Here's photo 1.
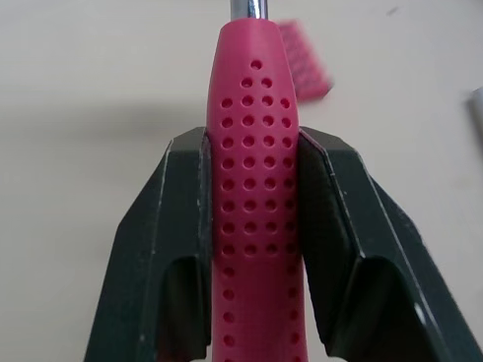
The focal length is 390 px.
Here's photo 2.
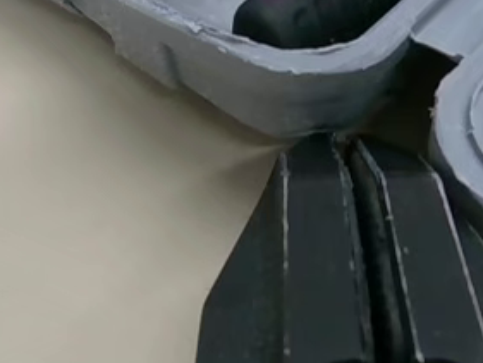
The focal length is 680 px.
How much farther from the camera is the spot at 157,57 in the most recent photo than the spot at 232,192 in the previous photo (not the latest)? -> 2.3 cm
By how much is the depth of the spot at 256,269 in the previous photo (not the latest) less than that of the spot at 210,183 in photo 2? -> 2.5 cm
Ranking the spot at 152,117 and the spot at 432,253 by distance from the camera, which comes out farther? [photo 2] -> the spot at 152,117
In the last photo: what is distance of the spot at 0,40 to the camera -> roughly 12.1 cm
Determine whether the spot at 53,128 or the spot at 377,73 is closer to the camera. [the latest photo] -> the spot at 377,73
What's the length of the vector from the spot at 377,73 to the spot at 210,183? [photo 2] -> roughly 3.2 cm
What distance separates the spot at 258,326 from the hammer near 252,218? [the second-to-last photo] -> roughly 2.2 cm
